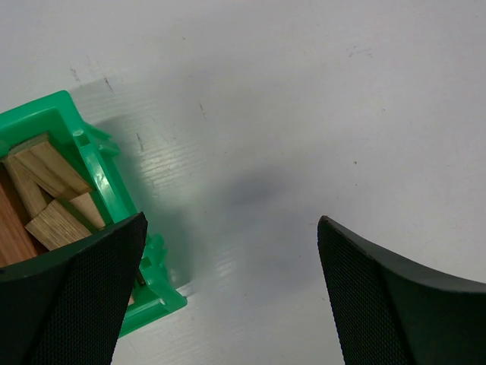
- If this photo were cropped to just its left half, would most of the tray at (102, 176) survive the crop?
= yes
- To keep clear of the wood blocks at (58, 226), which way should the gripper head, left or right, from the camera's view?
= right
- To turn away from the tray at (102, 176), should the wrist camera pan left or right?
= right
